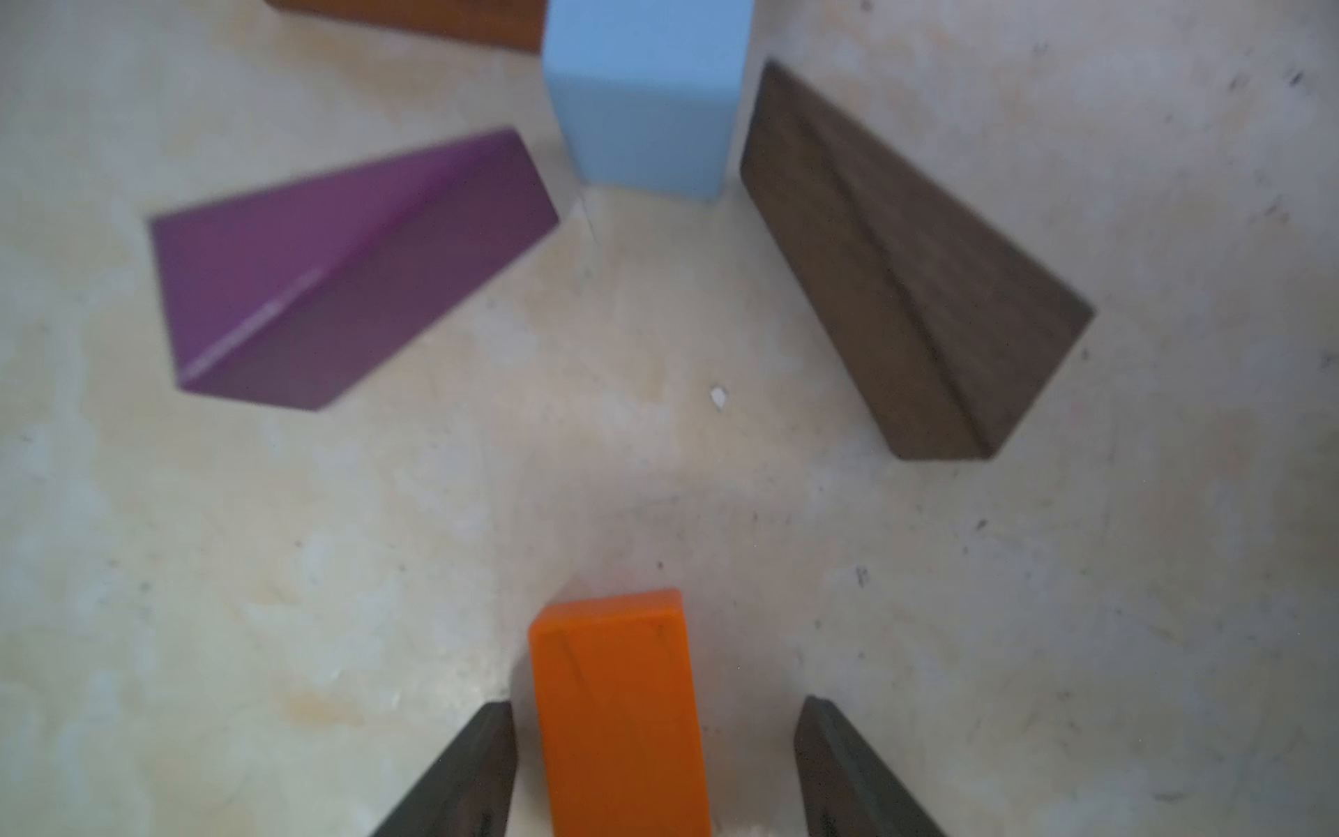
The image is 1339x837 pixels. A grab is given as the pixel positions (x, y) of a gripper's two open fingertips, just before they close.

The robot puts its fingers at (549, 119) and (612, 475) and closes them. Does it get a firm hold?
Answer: No

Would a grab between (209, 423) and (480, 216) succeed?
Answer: No

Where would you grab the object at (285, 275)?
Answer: [[362, 110], [445, 462]]

